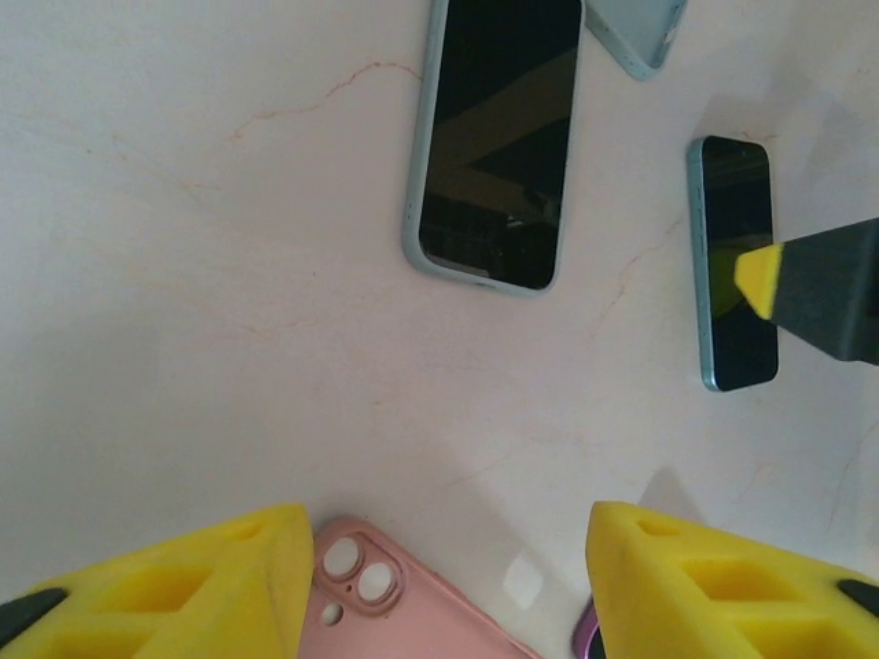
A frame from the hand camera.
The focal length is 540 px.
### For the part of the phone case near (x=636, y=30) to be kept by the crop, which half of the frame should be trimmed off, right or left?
left

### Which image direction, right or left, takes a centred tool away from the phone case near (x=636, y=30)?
left

